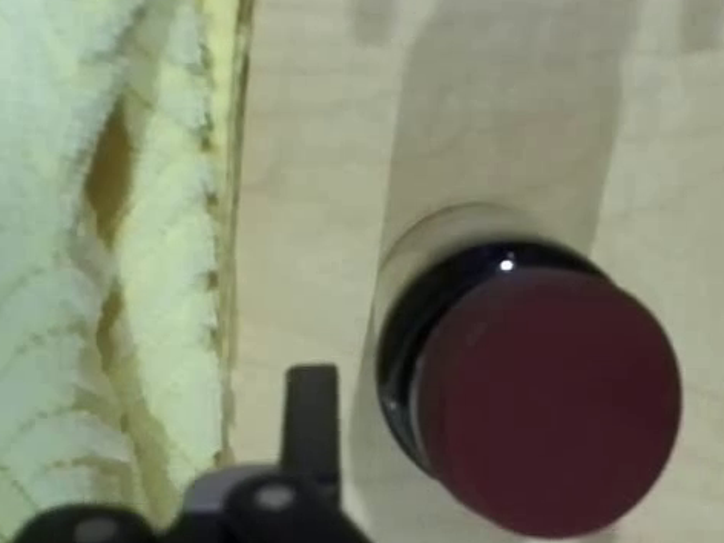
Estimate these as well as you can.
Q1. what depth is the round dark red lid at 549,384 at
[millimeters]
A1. Approximately 163 mm

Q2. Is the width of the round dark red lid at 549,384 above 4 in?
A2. No

